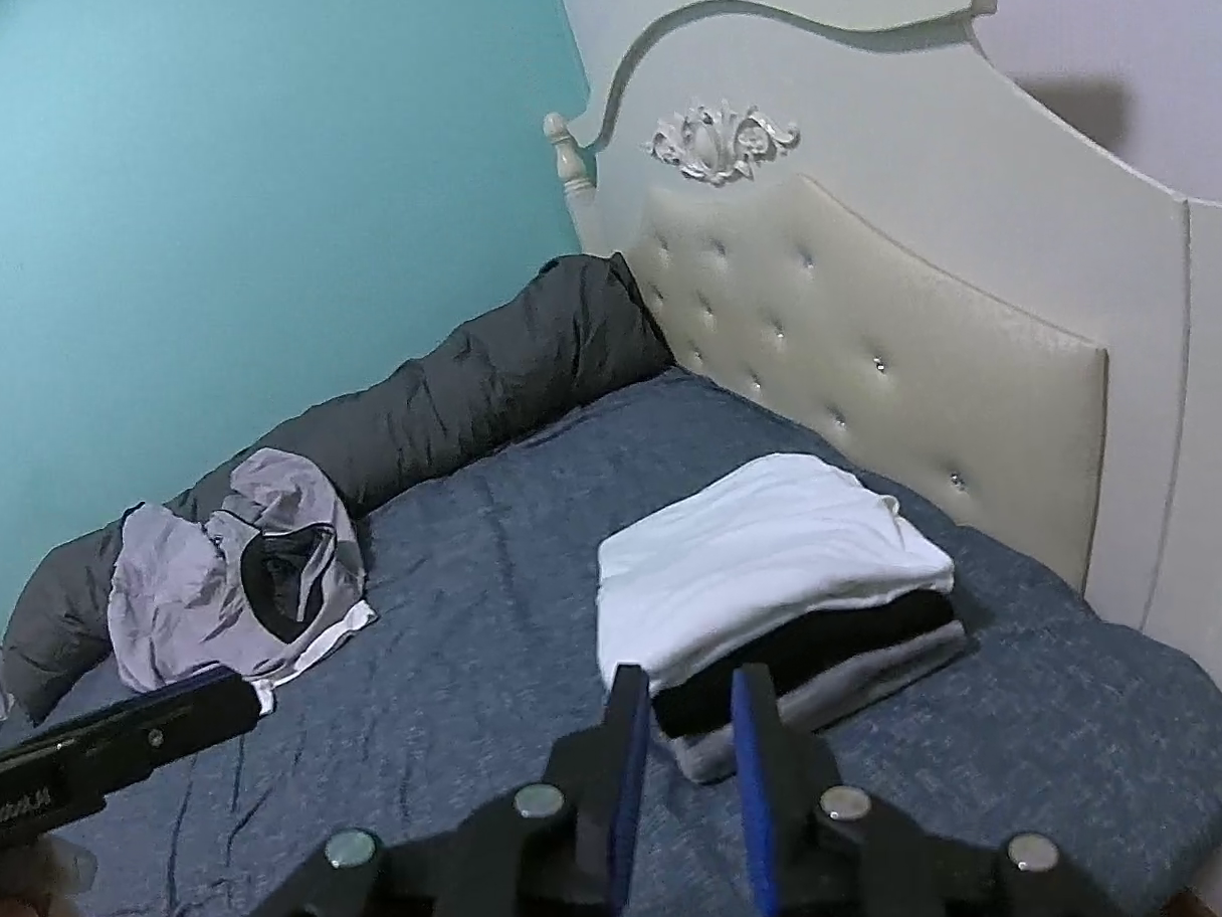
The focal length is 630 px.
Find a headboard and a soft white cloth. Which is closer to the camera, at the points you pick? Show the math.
Headboard: pixel (1124, 374), depth ~ 34.5 cm
Soft white cloth: pixel (783, 538), depth ~ 45.6 cm
Comparison: 34.5 < 45.6
Closer to the camera: headboard
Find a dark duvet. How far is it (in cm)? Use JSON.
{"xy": [1073, 728], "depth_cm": 35.2}
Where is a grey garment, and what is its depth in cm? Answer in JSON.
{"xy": [872, 674], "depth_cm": 42.8}
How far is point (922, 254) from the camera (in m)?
0.469
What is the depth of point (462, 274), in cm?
123.3
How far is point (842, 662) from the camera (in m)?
0.424
